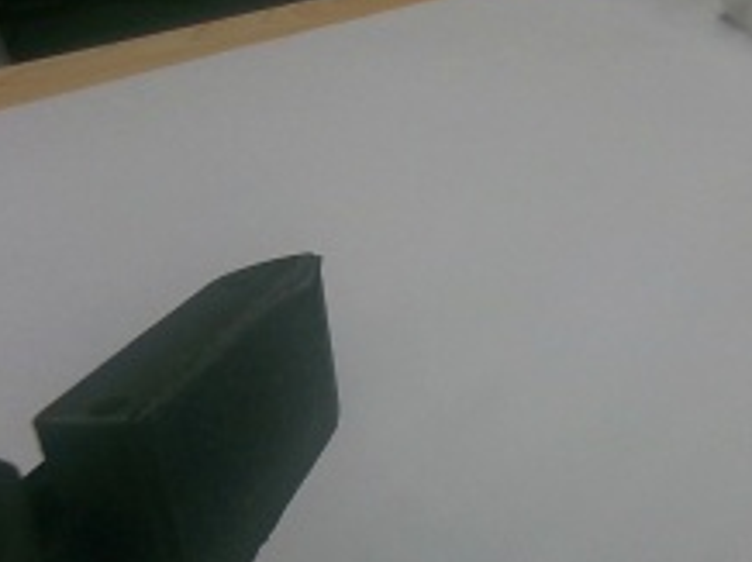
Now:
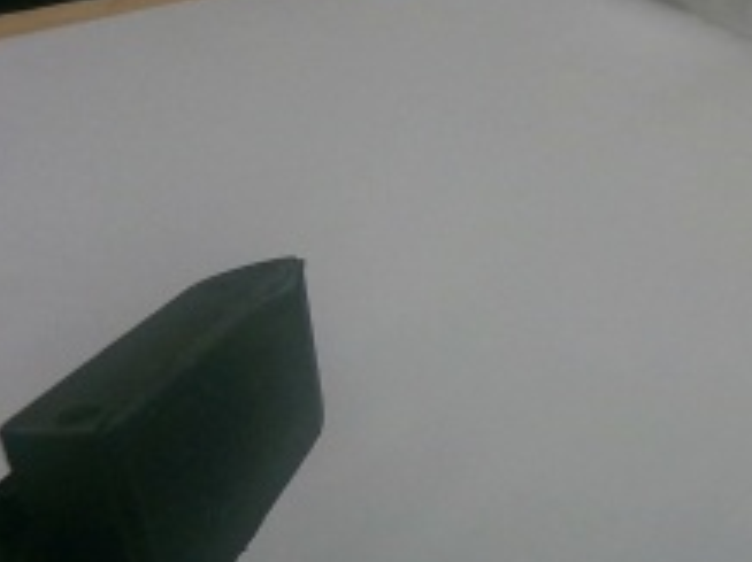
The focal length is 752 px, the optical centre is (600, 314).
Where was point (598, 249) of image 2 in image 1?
[731, 345]
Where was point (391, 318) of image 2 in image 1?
[520, 431]
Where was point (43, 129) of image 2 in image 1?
[136, 189]
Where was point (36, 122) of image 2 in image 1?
[128, 181]
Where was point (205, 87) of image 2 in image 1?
[299, 140]
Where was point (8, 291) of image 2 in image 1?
hidden
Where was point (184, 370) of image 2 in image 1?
on the gripper
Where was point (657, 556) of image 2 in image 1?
out of view
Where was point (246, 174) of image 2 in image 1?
[350, 246]
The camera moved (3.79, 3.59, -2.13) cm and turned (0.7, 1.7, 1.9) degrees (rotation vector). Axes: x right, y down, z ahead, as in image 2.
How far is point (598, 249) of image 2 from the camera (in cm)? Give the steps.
Same point in image 1: (731, 345)
Lens distortion: small
With the camera's turn undone = (731, 345) rotated by (-0.7, -1.7, -1.9) degrees = (709, 350)
Disparity in x = 709 − 598 = 111 px
Pixels from centre = 709 − 600 = 109 px
Depth = (focal length × move right − pixels from centre × move ahead) / disparity = (752 × 3.79 − 109 × (-2.13)) / 111 = (2850.08 − (-232.17)) / 111 = 3082.25 / 111 = 27.8 cm
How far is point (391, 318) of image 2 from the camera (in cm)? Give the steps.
Same point in image 1: (520, 431)
Lens distortion: small
With the camera's turn undone = (520, 431) rotated by (-0.7, -1.7, -1.9) degrees = (501, 444)
Disparity in y = 444 − 318 = 126 px
Pixels from centre = 444 − 314 = 130 px
Depth = (focal length × move down − pixels from centre × move ahead) / disparity = (752 × 3.59 − 130 × (-2.13)) / 126 = (2699.68 − (-276.9)) / 126 = 2976.58 / 126 = 23.6 cm
